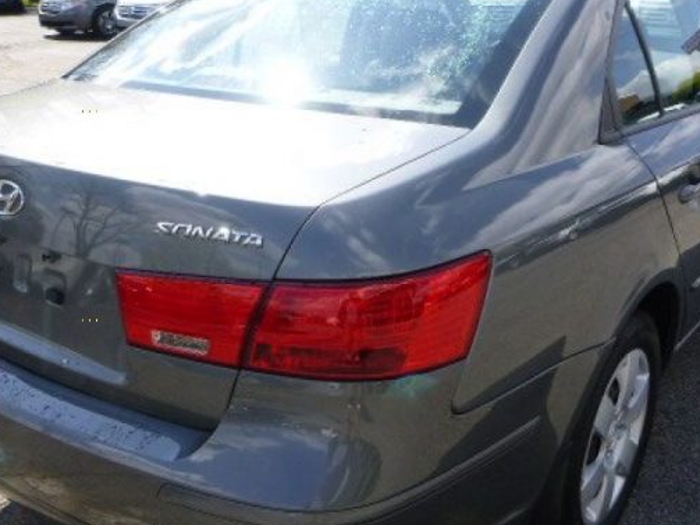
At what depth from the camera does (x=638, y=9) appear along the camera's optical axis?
2.83 m

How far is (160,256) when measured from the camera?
181 centimetres

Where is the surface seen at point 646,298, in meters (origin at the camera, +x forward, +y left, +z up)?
(2.60, -0.83, -0.10)

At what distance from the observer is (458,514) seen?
77.1 inches

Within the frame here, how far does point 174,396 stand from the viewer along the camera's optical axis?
1.85 metres

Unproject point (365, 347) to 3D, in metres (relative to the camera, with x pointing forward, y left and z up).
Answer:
(1.73, -0.03, -0.16)

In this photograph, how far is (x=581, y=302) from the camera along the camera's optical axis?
219cm

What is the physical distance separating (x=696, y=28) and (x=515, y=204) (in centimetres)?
171

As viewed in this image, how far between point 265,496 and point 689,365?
2721mm

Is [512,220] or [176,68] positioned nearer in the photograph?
[512,220]

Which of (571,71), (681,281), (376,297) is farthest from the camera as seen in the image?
(681,281)

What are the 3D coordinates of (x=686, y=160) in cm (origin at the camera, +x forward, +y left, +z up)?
(280, -102, 31)

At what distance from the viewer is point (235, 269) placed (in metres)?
1.74

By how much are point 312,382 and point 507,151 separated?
725 millimetres

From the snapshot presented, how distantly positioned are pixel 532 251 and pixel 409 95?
567 millimetres

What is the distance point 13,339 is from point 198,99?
0.78 meters

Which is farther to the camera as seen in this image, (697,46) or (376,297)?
(697,46)

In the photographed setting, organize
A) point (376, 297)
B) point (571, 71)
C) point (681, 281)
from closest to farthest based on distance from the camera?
point (376, 297) < point (571, 71) < point (681, 281)

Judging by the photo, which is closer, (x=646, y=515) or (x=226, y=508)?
(x=226, y=508)

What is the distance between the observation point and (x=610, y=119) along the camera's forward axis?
247 cm

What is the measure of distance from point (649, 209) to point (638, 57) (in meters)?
0.50

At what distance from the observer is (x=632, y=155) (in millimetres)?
2513

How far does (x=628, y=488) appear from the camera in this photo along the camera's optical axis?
2.78 m
